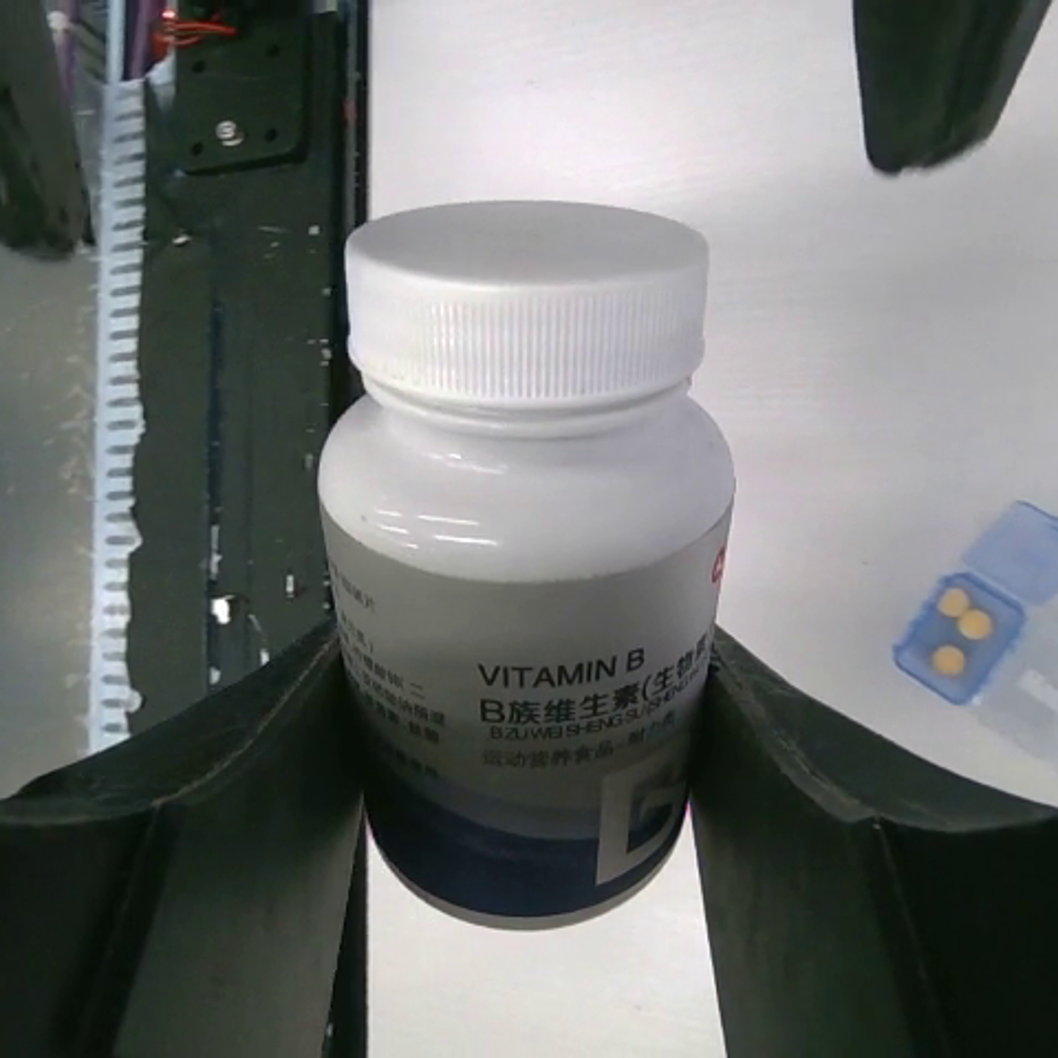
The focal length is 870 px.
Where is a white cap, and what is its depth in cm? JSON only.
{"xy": [483, 303], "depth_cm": 7.6}
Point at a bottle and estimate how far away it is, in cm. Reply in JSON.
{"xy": [527, 483], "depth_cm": 8.4}
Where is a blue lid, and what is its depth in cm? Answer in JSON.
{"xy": [1032, 552], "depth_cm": 26.0}
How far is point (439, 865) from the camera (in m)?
0.111
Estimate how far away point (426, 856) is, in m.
0.112
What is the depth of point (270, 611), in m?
0.383
